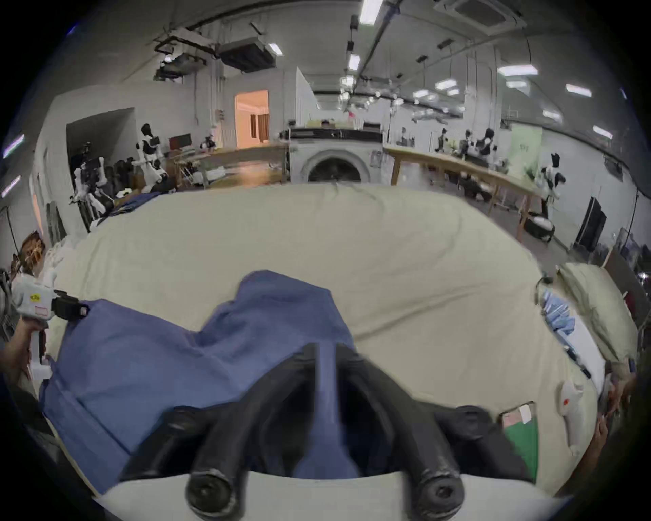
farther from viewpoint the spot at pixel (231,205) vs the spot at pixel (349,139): The spot at pixel (349,139)
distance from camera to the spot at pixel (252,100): 449 centimeters
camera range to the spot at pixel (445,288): 29 centimeters
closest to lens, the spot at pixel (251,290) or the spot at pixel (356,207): The spot at pixel (251,290)
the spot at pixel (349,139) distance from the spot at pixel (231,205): 83 centimeters
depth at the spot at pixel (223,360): 15 centimeters
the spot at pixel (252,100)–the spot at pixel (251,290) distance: 705 centimeters
